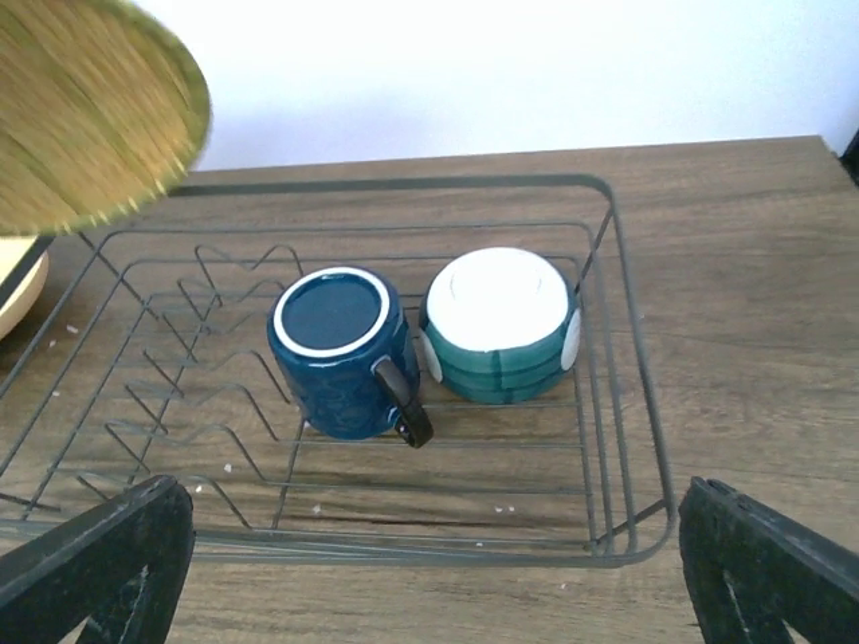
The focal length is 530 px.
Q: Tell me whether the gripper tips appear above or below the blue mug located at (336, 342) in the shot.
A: Below
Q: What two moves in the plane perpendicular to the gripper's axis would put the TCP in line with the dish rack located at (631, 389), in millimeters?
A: 143 mm to the right; 133 mm down
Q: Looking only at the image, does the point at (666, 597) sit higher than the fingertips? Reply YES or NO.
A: NO
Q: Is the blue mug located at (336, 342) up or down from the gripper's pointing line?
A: Down
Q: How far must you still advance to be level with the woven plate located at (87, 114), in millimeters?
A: 228 mm
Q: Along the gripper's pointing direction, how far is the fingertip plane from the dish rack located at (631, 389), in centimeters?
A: 25.2 cm
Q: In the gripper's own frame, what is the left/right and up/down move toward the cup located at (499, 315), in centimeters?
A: 4.1 cm to the right; 6.3 cm down
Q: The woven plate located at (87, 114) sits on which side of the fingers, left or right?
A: Left
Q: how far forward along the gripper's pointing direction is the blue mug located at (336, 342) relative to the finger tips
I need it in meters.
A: 0.195 m
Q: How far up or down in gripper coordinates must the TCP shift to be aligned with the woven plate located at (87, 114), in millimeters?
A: 54 mm up
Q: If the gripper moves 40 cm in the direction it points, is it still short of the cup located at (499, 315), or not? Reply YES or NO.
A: NO
